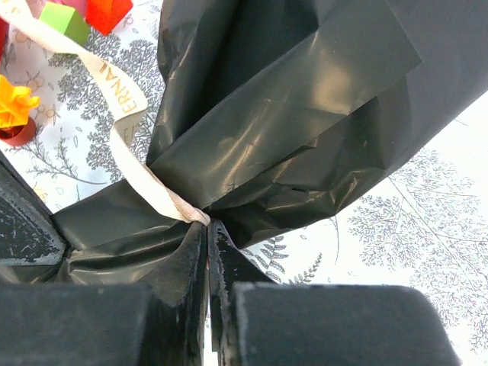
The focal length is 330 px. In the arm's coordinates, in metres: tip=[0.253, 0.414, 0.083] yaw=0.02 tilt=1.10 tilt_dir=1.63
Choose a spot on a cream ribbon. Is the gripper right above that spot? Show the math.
Cream ribbon: pixel (185, 213)
Spot straight below the gripper: (220, 238)
Offset right in the picture ≈ -0.008 m
Offset up in the picture ≈ 0.005 m
Picture right, in the arm's axes = (cos(yaw), sin(yaw)) = (cos(0.02), sin(0.02)) = (1.000, 0.020)
Picture up, in the arm's axes = (-sin(yaw), cos(yaw)) = (-0.020, 1.000)
Move = offset right · picture right + offset up · picture up = -0.008 · (1.000, 0.020) + 0.005 · (-0.020, 1.000) = (-0.008, 0.005) m
Goal = tip + move = (0.253, 0.414) + (-0.008, 0.005) = (0.245, 0.419) m
Distance to move = √((-0.008)² + 0.005²) = 0.009 m
Lined up (within 0.02 m)? 0.009 < 0.02, so yes
